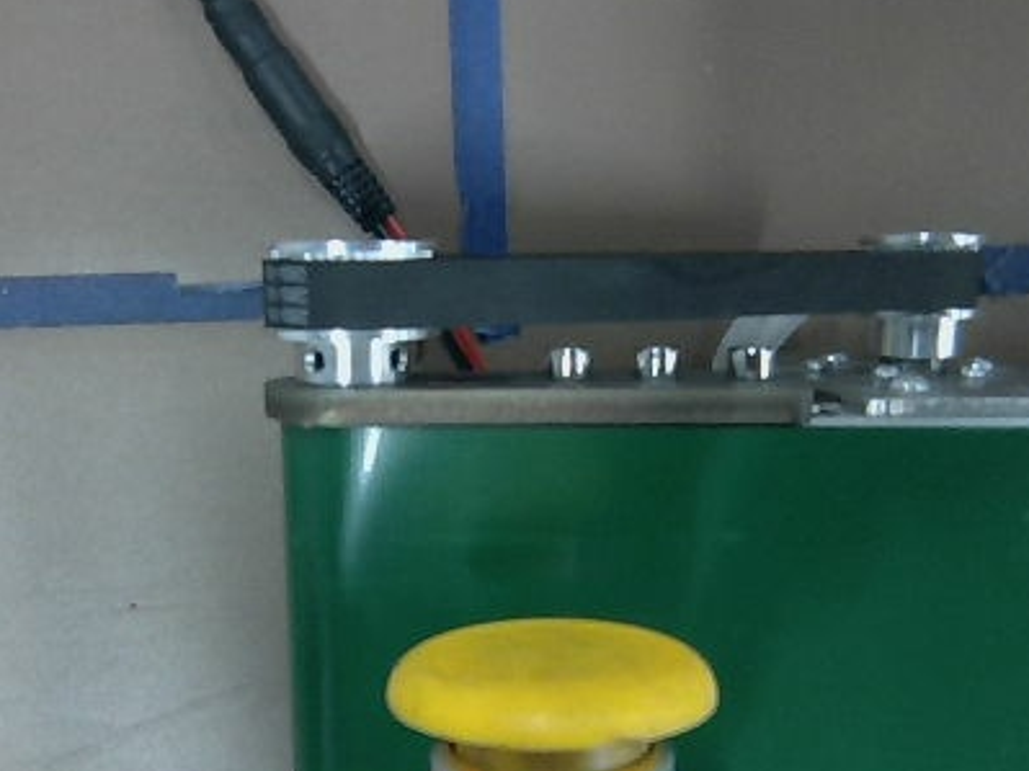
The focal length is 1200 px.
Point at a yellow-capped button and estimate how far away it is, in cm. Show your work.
Location: (532, 687)
Endpoints: (388, 685), (715, 685)
Size in pixels = 715 - 388 = 327 px
True size ≈ 4.0 cm
Depth = focal length * true size / size in pixels = 1200 * 4.0 / 327 = 14.7 cm
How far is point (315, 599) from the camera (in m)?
0.18
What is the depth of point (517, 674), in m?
0.14
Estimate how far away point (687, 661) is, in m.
0.15
